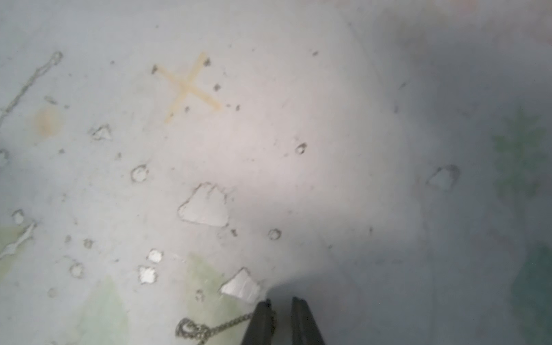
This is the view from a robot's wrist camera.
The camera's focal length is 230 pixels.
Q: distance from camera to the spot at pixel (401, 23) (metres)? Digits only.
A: 0.098
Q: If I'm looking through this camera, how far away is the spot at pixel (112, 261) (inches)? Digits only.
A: 3.9
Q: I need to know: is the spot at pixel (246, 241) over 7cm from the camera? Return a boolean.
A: True
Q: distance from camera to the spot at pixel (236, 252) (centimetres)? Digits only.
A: 9.8
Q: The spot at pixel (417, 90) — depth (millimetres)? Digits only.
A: 97
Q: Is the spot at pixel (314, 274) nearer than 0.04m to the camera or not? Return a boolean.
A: False
